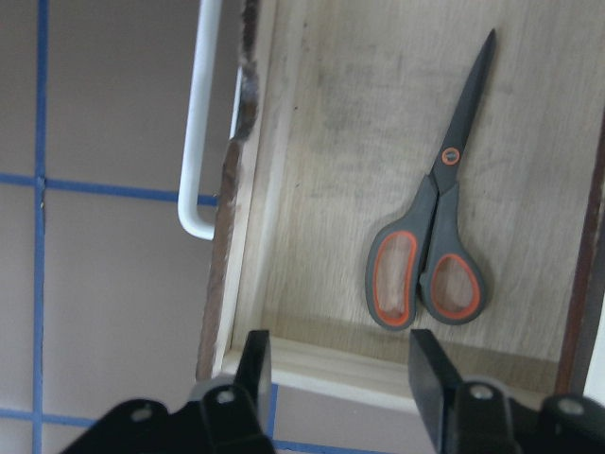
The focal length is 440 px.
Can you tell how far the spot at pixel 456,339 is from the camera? Roughly 295 mm from the viewpoint.
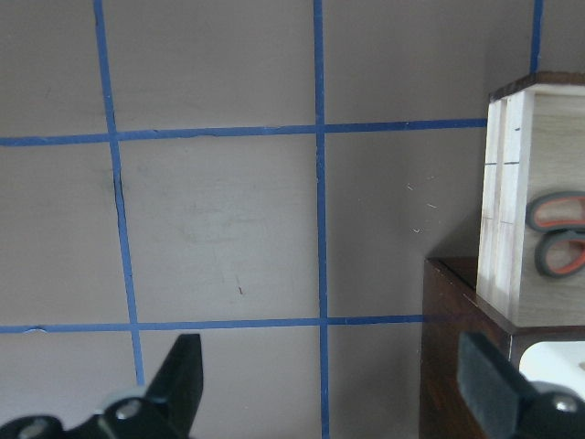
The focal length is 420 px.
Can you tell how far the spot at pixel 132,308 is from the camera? Roughly 529 mm from the viewpoint.
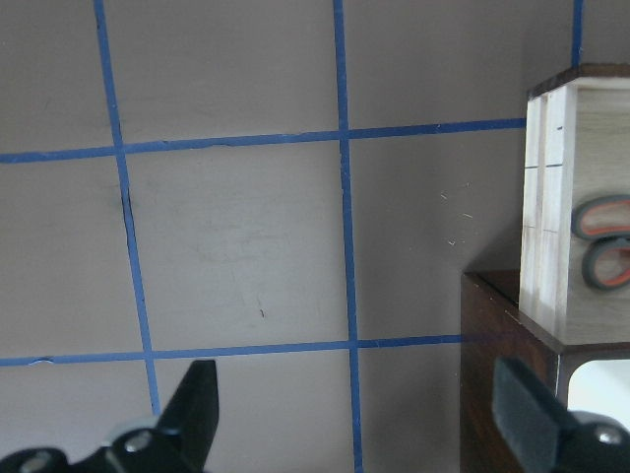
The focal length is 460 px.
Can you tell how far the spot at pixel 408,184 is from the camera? Roughly 493 mm from the viewpoint.
